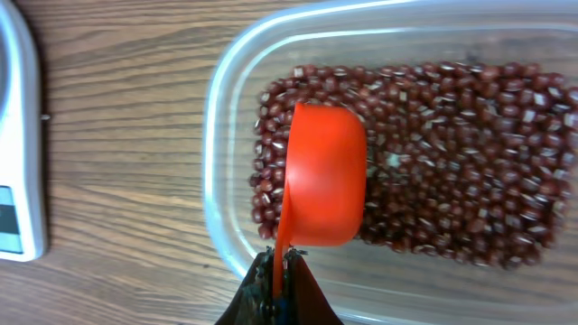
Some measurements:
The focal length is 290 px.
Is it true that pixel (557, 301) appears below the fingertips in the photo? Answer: yes
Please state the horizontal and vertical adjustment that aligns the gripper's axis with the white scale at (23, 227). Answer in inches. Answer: left 8.0, then down 2.7
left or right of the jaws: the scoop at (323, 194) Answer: right
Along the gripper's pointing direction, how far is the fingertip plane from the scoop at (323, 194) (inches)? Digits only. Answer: 0.7
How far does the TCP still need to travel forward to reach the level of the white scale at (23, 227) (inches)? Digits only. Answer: 4.3
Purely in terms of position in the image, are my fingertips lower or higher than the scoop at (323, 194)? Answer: lower
